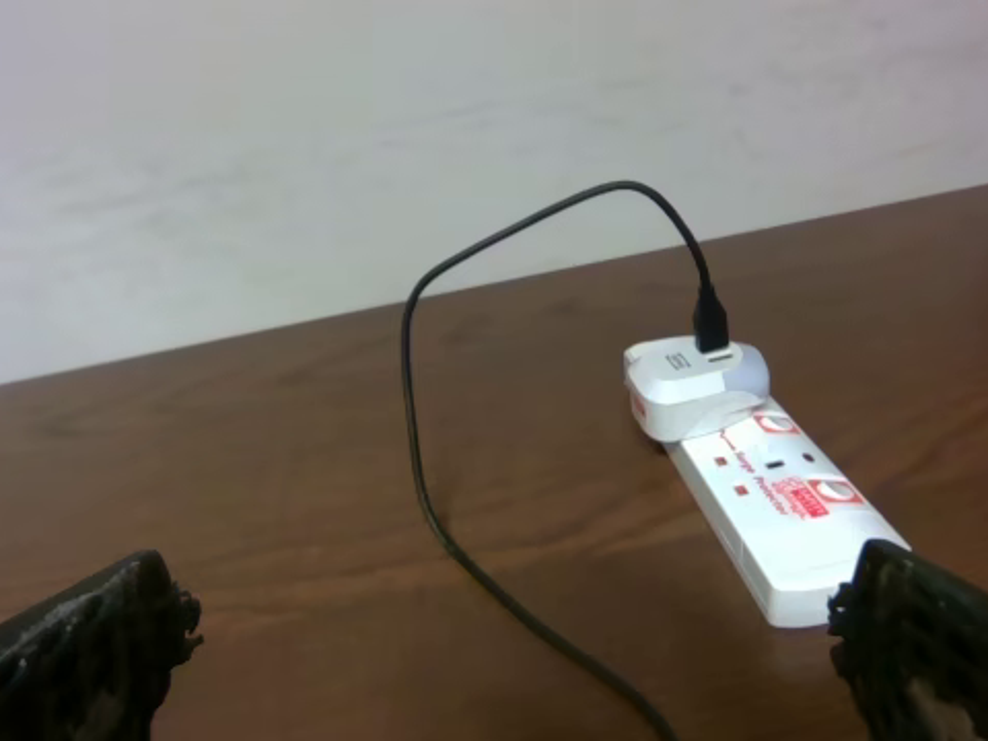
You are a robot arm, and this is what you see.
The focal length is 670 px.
fingertips to the white power strip, forward component along the gripper's pointing direction only?
Answer: 161 millimeters
Compared with the jaws, is the white power strip on the left or the right?
Answer: right
can u tell if the white plug adapter near <694, 392> is left or right of gripper
Answer: right
How far away along the pointing direction is the white plug adapter near <694, 392> from the gripper fingertips?
Answer: 227 millimeters
